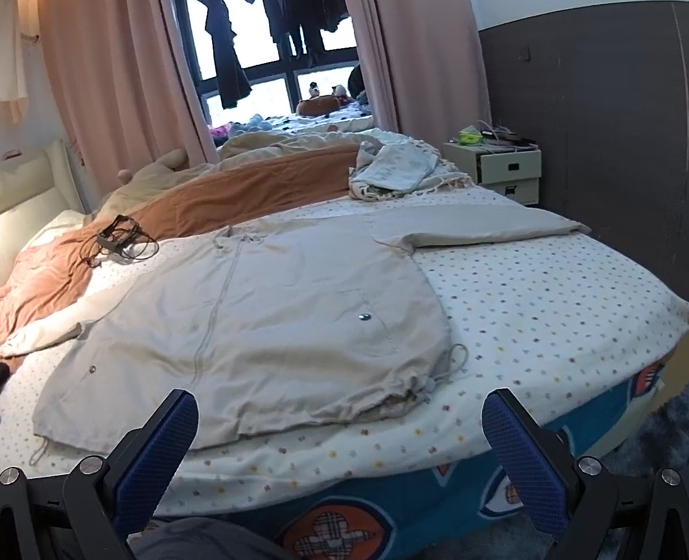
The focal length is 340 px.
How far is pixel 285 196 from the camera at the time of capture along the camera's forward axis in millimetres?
1120

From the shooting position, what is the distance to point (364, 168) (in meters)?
1.12

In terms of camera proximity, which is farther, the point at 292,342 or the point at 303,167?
the point at 303,167

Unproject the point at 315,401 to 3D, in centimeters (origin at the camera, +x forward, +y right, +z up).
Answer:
(32.9, -2.9, -12.3)

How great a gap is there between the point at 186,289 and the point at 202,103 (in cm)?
237.6

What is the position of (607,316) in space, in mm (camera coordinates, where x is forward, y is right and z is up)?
(367, 364, -46)

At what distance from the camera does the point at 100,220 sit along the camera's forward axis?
109.6 centimetres

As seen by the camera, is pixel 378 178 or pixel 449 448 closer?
pixel 449 448

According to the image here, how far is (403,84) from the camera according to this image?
65.01 inches

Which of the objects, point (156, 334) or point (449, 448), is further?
point (156, 334)

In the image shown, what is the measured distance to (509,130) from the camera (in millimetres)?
1714

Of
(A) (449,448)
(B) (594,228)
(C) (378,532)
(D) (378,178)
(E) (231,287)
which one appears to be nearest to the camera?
(A) (449,448)

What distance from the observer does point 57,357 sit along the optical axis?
1.735 feet

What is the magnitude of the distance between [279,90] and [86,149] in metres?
1.60

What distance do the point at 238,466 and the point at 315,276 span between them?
1.225ft

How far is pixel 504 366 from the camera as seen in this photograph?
342mm

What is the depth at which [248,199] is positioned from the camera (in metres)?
1.10

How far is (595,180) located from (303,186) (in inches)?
52.92

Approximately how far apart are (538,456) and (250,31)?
2993 millimetres

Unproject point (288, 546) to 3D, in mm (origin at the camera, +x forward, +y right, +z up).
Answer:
(367, -78, -374)

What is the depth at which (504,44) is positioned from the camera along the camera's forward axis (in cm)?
148.2

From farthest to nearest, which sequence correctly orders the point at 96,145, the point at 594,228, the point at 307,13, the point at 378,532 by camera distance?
the point at 307,13 > the point at 96,145 > the point at 594,228 > the point at 378,532

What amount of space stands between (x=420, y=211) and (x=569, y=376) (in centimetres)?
56.7
